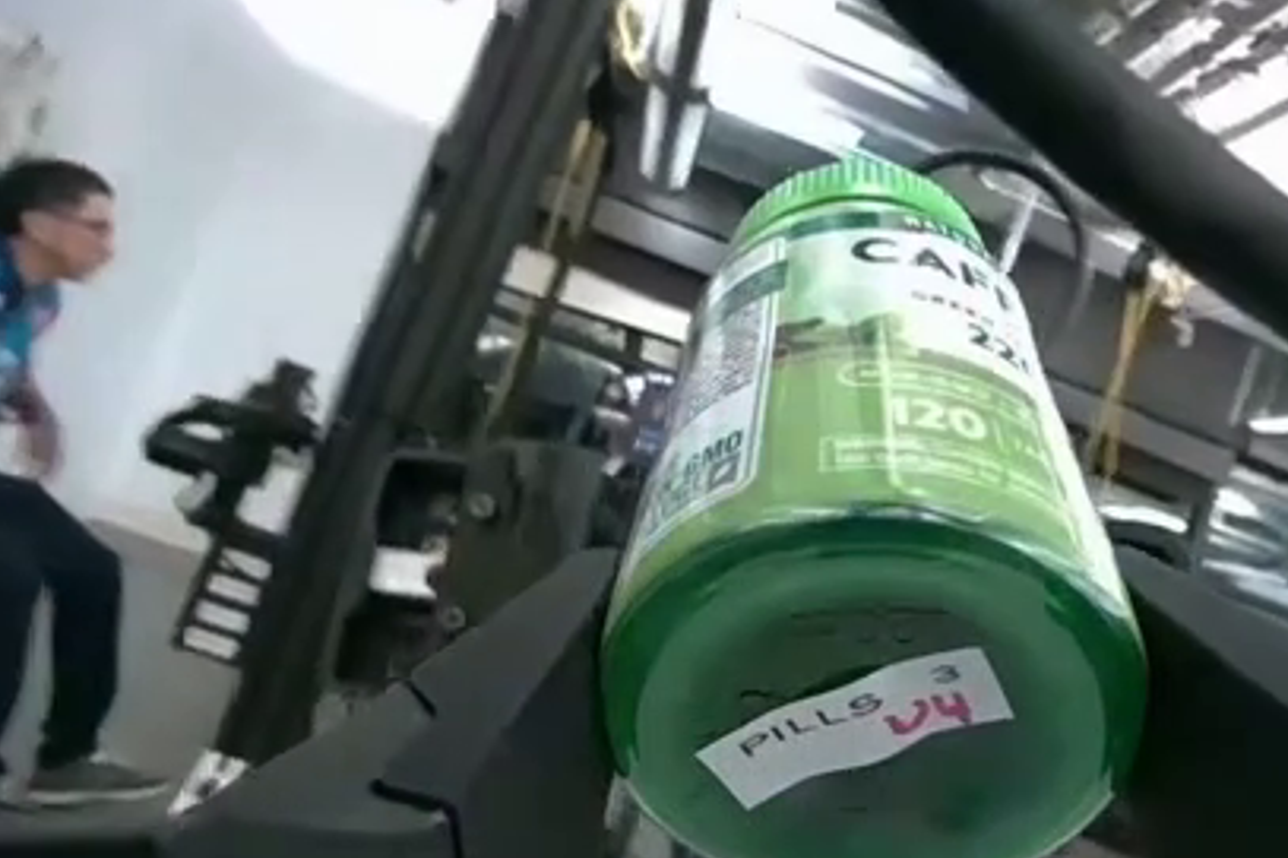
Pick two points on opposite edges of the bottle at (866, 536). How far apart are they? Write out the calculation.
Physical size ≈ 4.7 cm
Opposite edges: (609, 622), (1077, 466)
Size in pixels = sqrt((1077 - 609)^2 + (622 - 466)^2) = 493 px
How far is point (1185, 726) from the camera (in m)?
0.092
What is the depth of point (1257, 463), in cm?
364.8
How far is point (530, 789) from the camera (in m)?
0.079
